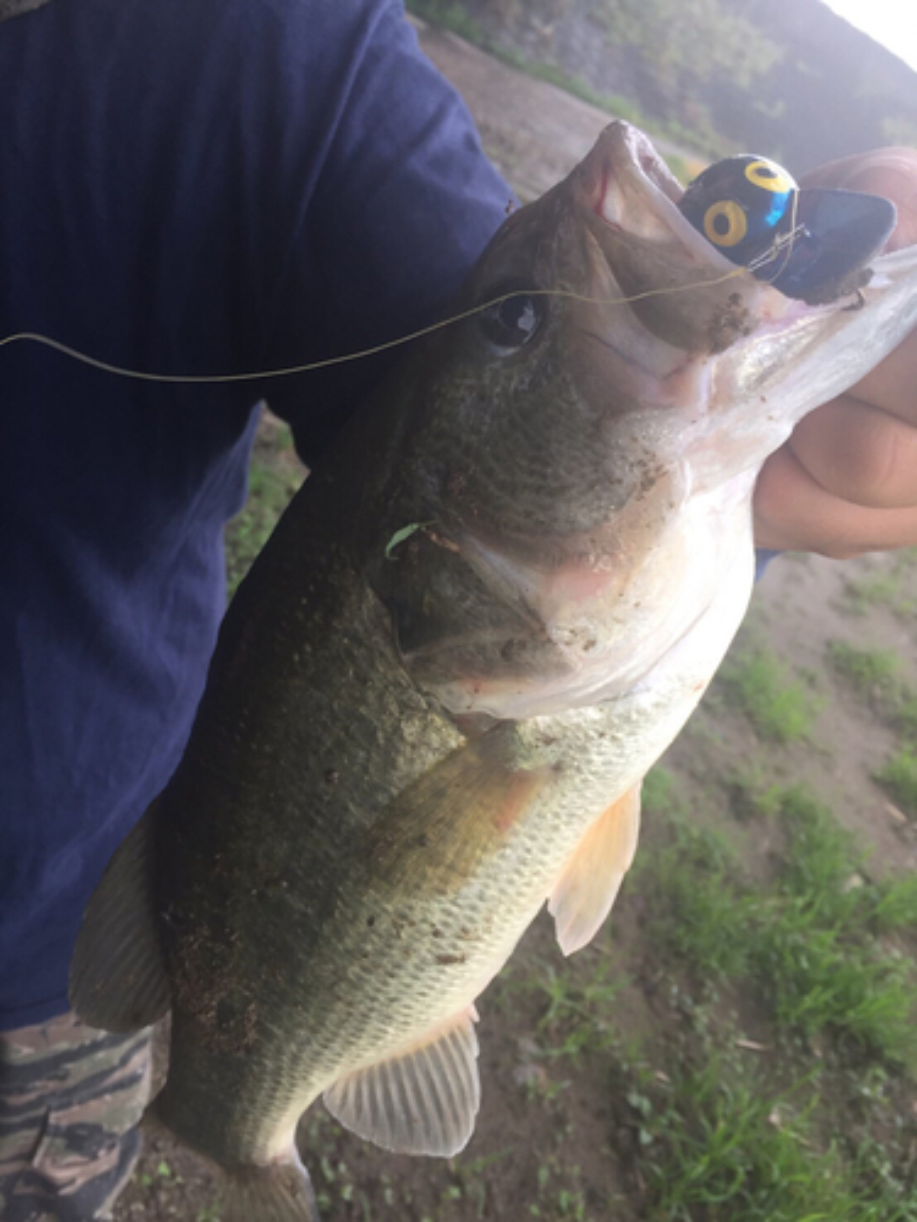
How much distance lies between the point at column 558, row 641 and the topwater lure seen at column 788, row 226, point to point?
13.3 centimetres
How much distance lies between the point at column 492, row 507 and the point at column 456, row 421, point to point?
2.8 centimetres
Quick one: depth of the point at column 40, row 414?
41.1 centimetres
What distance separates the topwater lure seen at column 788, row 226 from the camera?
28.0 centimetres
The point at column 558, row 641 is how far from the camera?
34.0 centimetres
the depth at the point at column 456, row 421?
33.3 centimetres
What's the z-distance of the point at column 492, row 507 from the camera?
33.2 centimetres
